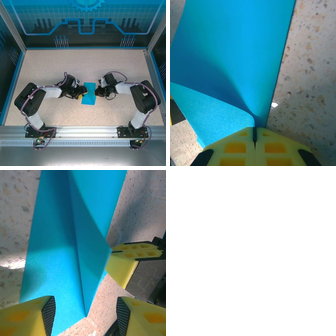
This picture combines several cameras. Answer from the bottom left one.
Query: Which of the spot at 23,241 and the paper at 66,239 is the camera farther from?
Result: paper at 66,239
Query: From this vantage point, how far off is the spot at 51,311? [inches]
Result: 3.4
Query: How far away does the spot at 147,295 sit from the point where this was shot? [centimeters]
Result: 14.4
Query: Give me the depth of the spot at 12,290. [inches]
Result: 3.3
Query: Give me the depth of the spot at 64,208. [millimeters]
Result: 93
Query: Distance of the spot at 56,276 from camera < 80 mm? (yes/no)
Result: no
